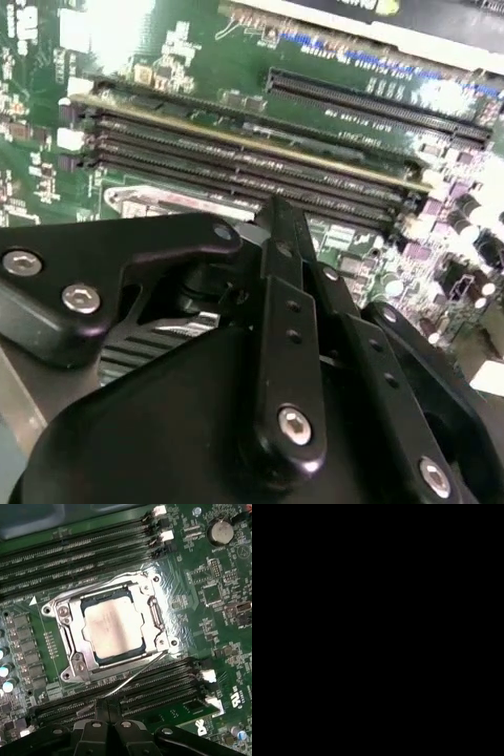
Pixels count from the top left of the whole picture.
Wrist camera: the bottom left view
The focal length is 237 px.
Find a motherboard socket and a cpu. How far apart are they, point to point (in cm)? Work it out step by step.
Motherboard socket: at (71, 627), depth ≈ 18.7 cm
Cpu: at (112, 627), depth ≈ 18.8 cm
Difference across the image ≈ 3.2 cm
Depth difference = 18.8 − 18.7 = 0.1 cm
Total distance = √(difference across the image² + depth difference²) = √(3.2² + 0.1²) = 3.2 cm
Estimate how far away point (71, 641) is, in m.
0.187
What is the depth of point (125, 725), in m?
0.111
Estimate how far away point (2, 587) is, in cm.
18.5
